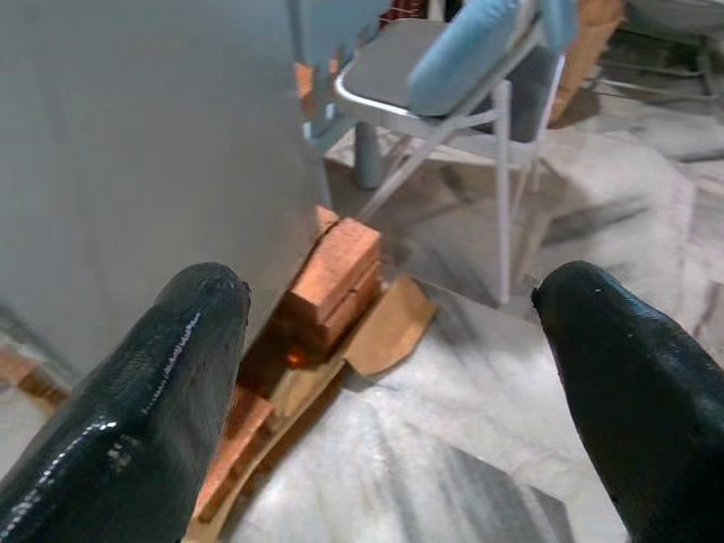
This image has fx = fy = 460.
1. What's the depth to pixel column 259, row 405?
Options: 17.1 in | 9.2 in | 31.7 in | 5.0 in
31.7 in
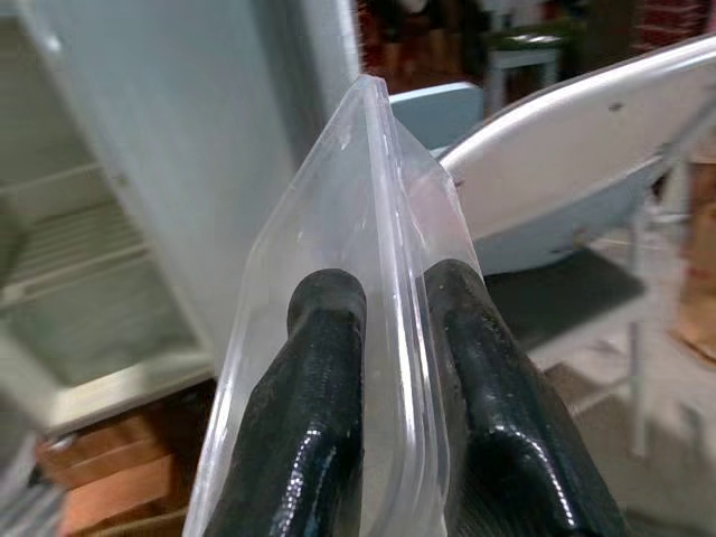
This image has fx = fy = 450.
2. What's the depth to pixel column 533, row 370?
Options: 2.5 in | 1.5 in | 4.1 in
2.5 in
